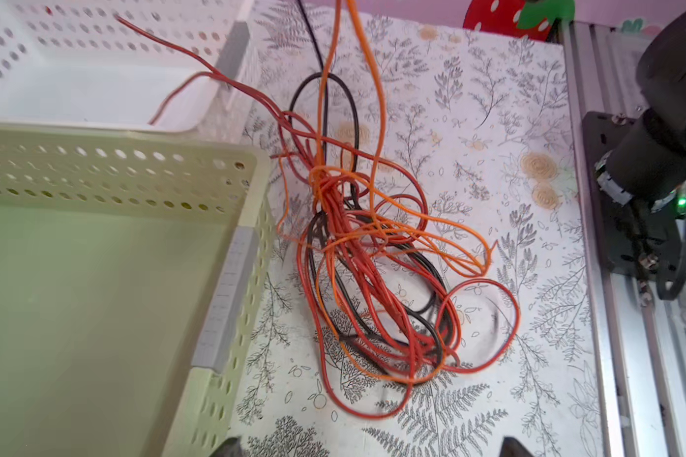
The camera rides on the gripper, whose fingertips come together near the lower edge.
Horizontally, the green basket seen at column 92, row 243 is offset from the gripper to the left.
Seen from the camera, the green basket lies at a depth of 28.5 centimeters.
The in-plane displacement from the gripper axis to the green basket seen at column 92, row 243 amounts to 23.7 centimeters left and 2.4 centimeters down.
